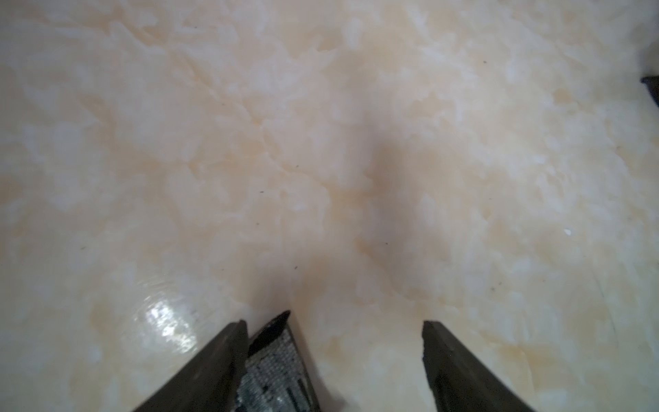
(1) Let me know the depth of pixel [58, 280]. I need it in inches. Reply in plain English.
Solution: Along the camera's viewing axis, pixel [58, 280] is 4.3 in out.
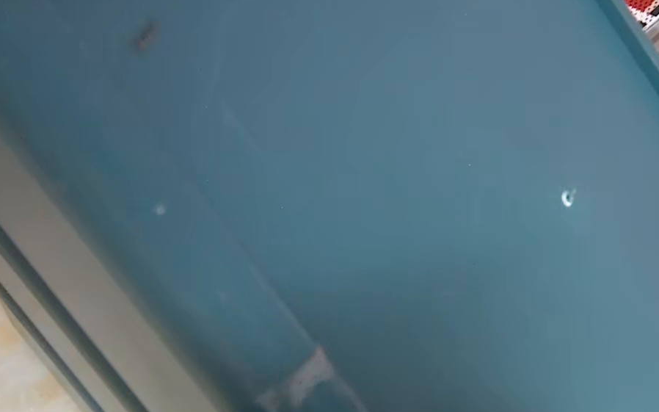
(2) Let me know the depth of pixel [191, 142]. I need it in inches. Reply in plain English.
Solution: Along the camera's viewing axis, pixel [191, 142] is 3.3 in out.
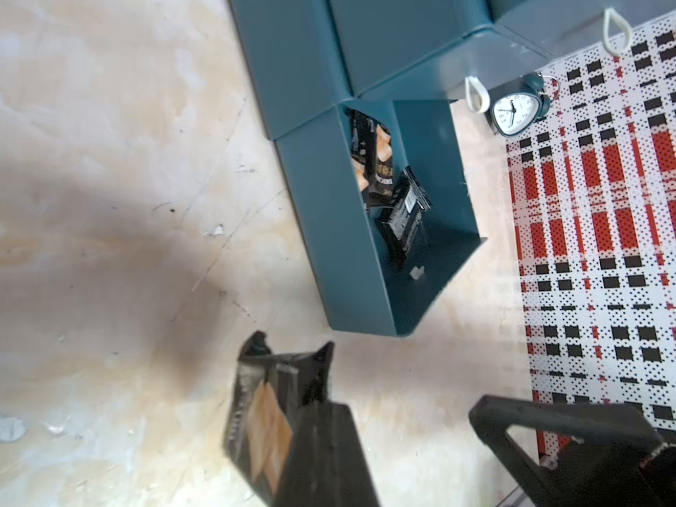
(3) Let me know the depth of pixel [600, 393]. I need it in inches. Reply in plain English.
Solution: Along the camera's viewing axis, pixel [600, 393] is 24.8 in out.
